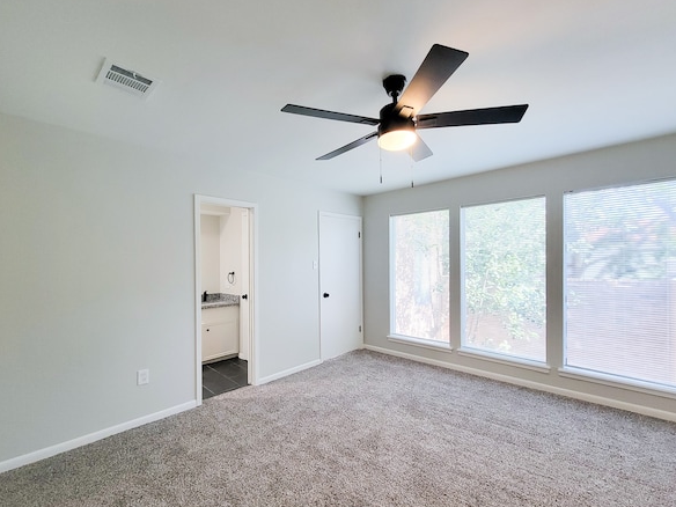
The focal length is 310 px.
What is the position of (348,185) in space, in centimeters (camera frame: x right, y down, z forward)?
(15, -92, 429)

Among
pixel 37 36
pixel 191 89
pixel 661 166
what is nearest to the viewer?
pixel 37 36

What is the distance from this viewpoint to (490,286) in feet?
12.4

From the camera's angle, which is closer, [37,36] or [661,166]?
[37,36]

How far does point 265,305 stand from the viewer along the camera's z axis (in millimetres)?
3634

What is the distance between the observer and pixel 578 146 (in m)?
3.01

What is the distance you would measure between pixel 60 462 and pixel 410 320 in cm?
391

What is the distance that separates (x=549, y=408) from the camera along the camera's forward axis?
2.94 m

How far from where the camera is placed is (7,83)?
5.80 ft

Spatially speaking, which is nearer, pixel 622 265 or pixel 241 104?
pixel 241 104

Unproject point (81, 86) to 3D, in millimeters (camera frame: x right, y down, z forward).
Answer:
(-1512, -980, 1822)

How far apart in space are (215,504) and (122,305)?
5.67 feet

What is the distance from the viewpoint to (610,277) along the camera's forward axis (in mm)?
3033

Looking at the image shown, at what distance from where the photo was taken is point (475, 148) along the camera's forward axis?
2.99 meters

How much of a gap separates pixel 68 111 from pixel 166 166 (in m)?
0.82

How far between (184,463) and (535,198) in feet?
13.4

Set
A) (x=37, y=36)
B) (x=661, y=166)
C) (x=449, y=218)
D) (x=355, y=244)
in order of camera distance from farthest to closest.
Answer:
(x=355, y=244)
(x=449, y=218)
(x=661, y=166)
(x=37, y=36)

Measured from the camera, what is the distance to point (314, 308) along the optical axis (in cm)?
420

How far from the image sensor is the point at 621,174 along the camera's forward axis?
9.80 feet

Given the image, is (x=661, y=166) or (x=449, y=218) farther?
(x=449, y=218)

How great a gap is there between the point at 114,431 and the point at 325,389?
1928mm

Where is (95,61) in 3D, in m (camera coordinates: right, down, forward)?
(-1.27, -0.99, 1.62)

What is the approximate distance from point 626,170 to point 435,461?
3086 mm
